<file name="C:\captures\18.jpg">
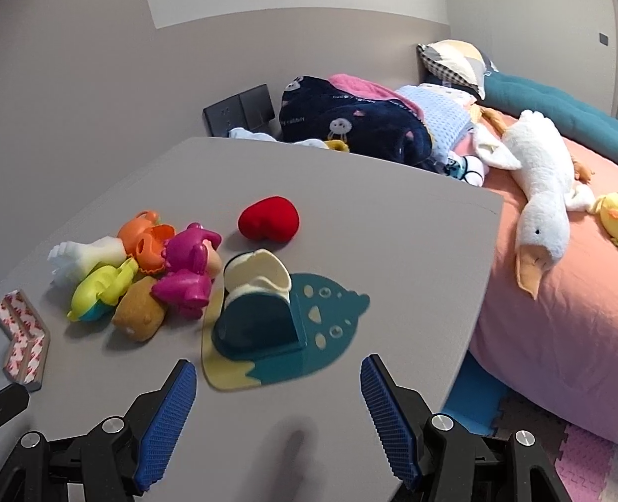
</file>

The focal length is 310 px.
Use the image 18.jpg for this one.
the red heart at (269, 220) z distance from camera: 0.228 m
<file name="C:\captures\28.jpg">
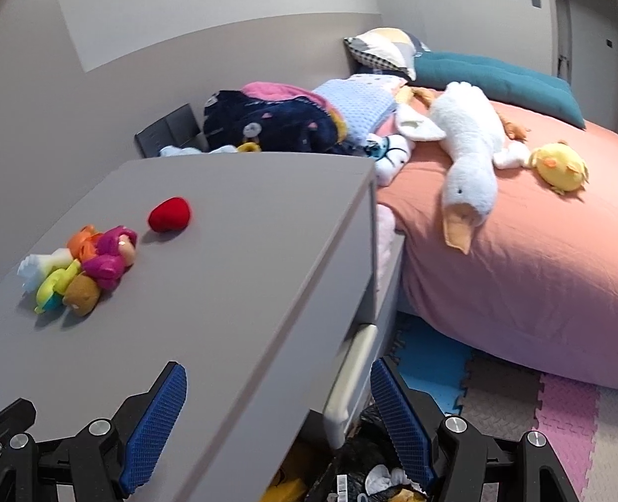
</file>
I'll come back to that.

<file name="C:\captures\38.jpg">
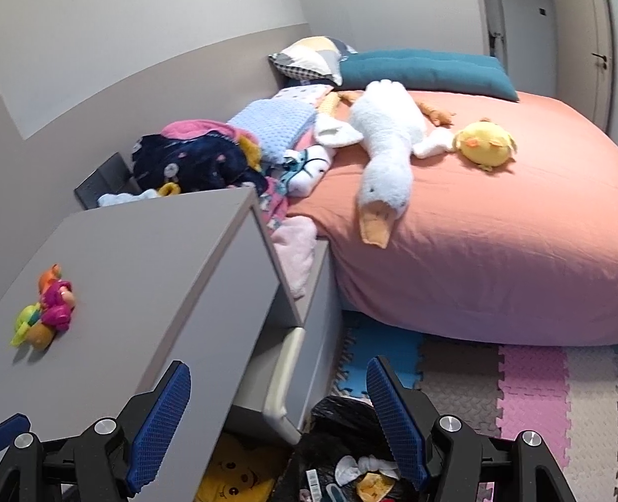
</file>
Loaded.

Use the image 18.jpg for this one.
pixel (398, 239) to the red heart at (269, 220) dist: 0.099 m
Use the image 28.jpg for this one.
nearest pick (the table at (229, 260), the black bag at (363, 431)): the table
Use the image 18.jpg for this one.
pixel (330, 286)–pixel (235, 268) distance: 0.071 m
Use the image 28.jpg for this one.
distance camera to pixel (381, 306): 0.579 m
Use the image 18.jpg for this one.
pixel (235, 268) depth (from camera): 0.155 m
